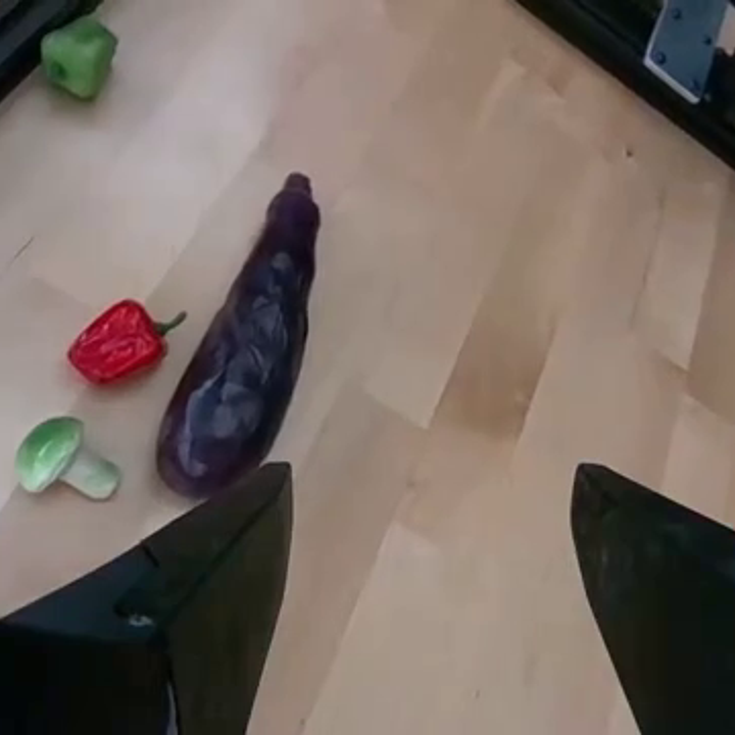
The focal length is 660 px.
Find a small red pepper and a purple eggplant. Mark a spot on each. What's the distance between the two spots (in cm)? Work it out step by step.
Small red pepper: at (121, 341), depth ≈ 25.6 cm
Purple eggplant: at (239, 350), depth ≈ 25.8 cm
Difference across the image ≈ 4.6 cm
Depth difference = 25.8 - 25.6 = 0.2 cm
Distance = √(difference across the image² + depth difference²) = √(4.6² + 0.2²) = 4.6 cm
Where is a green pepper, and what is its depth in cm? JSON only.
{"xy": [80, 54], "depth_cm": 28.3}
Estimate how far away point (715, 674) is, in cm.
6.8
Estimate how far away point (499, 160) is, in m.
0.395
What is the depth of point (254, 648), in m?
0.085
